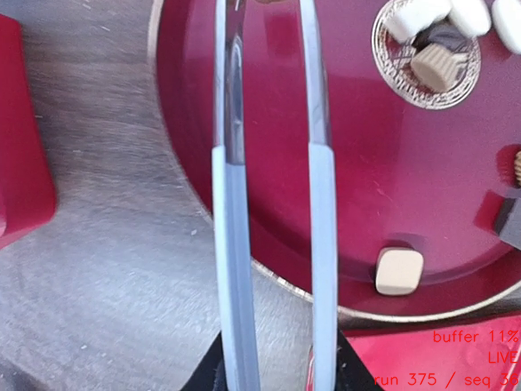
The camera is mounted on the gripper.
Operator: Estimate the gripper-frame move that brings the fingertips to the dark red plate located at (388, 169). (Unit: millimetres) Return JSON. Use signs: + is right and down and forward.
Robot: {"right_mm": 59, "down_mm": -27, "forward_mm": 83}
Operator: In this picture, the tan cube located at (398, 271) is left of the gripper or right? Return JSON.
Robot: {"result": "right"}
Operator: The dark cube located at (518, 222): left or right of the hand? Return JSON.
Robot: {"result": "right"}
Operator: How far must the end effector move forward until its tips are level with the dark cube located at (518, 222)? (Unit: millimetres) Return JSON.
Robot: {"result_mm": 52}
